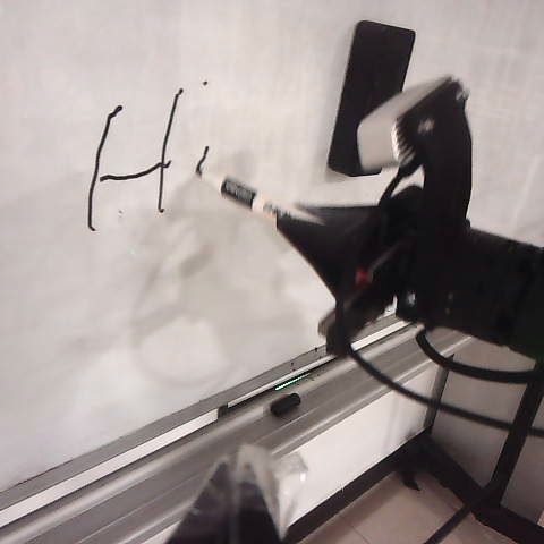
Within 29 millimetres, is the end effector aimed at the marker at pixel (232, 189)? No
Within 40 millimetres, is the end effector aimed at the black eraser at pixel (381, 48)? No
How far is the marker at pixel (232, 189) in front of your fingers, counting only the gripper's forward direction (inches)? 10.8 inches
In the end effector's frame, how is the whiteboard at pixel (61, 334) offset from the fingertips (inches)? Left by 5.8 inches, then down by 5.2 inches, then forward by 9.0 inches
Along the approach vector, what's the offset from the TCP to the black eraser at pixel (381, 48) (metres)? 0.391 metres
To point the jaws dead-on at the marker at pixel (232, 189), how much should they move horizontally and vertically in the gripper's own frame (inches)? Left by 1.1 inches, then down by 1.7 inches
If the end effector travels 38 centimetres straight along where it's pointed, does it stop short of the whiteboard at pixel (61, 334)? No
